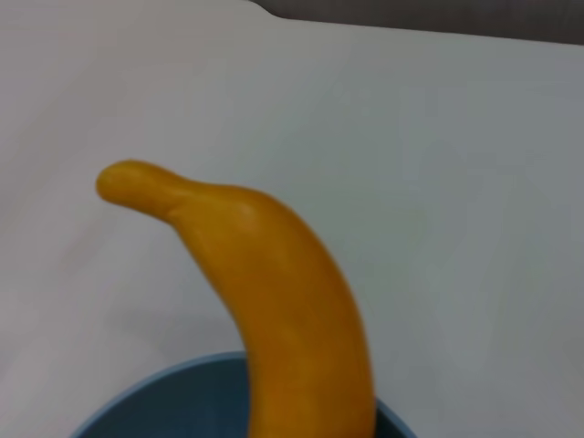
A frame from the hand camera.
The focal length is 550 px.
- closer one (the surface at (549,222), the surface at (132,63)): the surface at (549,222)
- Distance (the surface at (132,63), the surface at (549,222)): 0.389 metres
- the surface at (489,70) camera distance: 0.411 metres
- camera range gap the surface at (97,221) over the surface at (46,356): 0.069 metres
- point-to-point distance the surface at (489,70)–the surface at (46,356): 0.352 metres
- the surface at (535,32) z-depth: 0.453 metres
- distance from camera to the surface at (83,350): 0.308 metres
